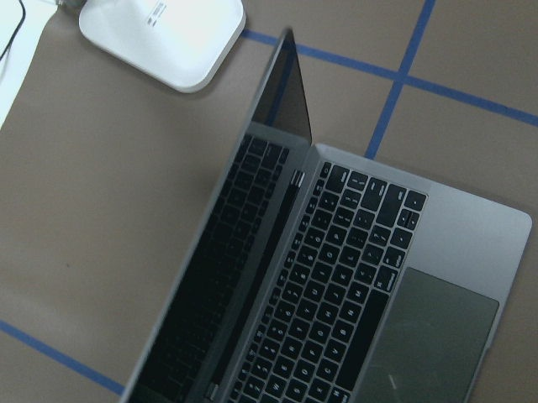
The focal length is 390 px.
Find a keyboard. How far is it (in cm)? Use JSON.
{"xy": [313, 337], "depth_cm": 35.2}
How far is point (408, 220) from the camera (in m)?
0.360
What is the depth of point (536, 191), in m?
0.362
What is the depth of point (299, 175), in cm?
36.4
